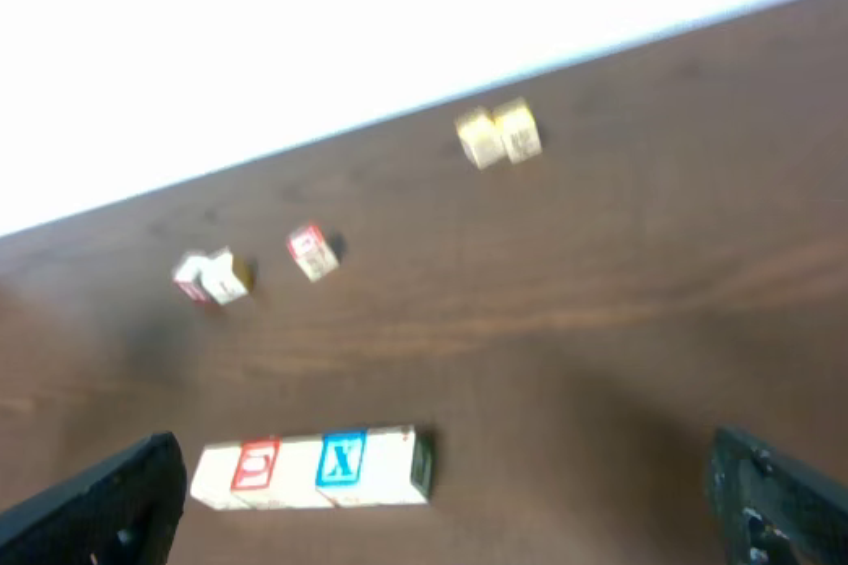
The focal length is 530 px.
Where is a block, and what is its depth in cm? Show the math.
Location: (476, 129)
Edge pixels: (468, 114), (492, 162)
Span in the image = √((492 - 468)² + (162 - 114)²) = 54 px
Real span ≈ 4.9 cm
Distance = focal length · real span / span in the image = 530 · 4.9 / 54 = 48.1 cm
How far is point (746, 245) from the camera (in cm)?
33.1
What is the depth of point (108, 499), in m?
0.077
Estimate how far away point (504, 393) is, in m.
0.325
